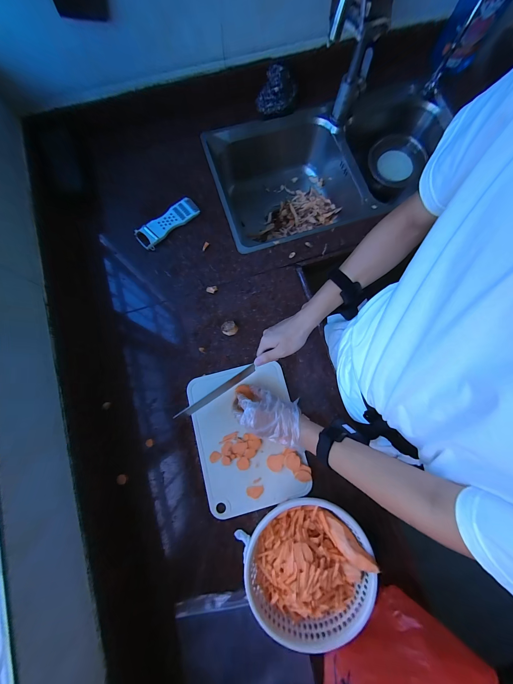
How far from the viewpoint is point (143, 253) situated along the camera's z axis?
0.601 metres

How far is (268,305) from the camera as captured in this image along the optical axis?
0.586m

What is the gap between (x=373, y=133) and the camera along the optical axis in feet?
2.390

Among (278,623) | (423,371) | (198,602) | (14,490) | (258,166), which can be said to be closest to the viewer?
(423,371)

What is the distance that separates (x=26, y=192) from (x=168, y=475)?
0.714 metres

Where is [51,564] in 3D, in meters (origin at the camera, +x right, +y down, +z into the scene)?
(-0.309, 0.335, 0.362)

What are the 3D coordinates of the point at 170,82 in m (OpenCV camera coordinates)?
(-0.214, -0.646, 0.602)

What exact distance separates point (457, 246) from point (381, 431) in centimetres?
31.6

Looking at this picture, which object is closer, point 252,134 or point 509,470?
point 509,470

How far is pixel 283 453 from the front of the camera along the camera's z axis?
0.512 metres

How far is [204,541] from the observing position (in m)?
0.491

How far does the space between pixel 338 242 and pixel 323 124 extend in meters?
0.369

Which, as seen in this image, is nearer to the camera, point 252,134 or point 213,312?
point 213,312

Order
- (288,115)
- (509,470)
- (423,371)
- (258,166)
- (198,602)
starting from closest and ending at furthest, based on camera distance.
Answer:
(509,470), (423,371), (198,602), (288,115), (258,166)

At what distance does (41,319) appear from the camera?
0.478m

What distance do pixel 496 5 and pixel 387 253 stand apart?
0.771m

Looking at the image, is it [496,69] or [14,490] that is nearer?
[14,490]

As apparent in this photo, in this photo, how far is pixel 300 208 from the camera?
808 mm

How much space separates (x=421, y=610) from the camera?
1.381 ft

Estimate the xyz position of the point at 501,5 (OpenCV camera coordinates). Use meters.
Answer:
(0.581, -0.797, 0.572)

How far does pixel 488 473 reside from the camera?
0.211 metres

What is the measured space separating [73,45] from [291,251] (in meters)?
0.631

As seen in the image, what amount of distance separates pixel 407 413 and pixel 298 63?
0.833 m
